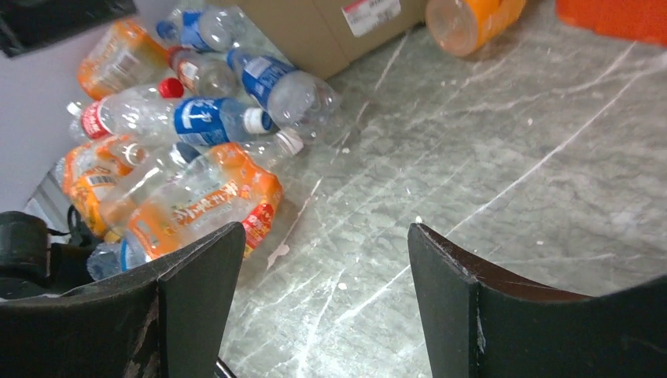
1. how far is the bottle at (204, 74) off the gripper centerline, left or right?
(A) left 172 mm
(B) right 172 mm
(A)
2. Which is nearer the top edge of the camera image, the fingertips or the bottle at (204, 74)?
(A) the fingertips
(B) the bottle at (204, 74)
(B)
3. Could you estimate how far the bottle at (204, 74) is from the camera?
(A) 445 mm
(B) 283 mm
(A)
